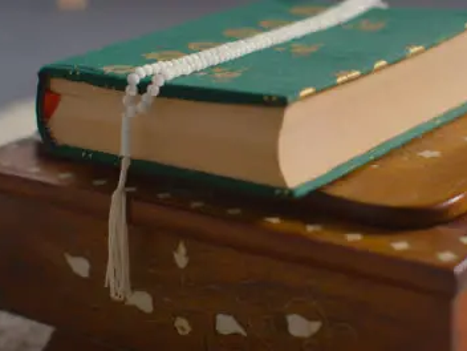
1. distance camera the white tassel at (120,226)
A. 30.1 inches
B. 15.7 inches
A.
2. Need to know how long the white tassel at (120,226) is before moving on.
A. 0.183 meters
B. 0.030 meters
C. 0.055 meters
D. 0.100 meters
D.
